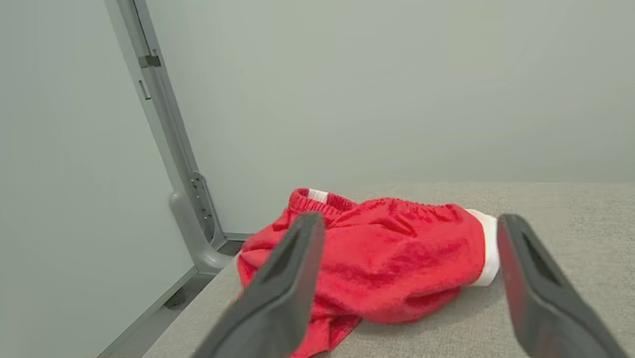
[request] How far is point (166, 310) from me, looking through this camera?
[reply] Maybe 904 mm.
[request] depth from camera for point (389, 122)
[reply] The camera is 797 mm from point (389, 122).
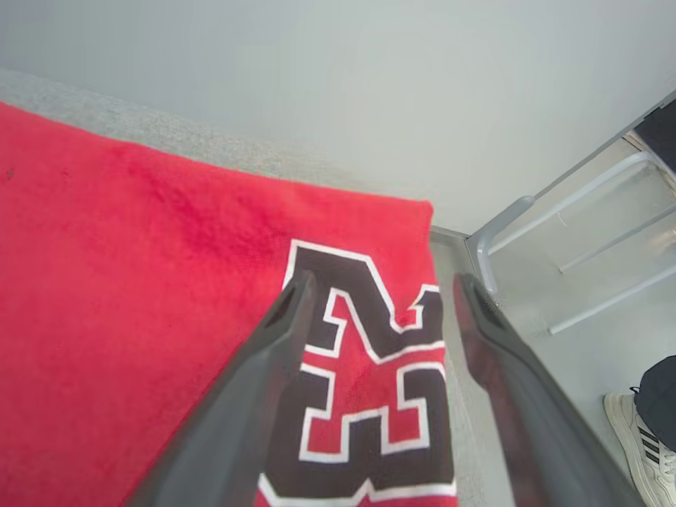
[request] How far is the grey fabric tabletop at (132, 127) from me, looking through this camera?
[reply] Maybe 200 mm.
[request] depth from camera for the red garment at (96, 282)
[reply] The camera is 123 mm from the red garment at (96, 282).
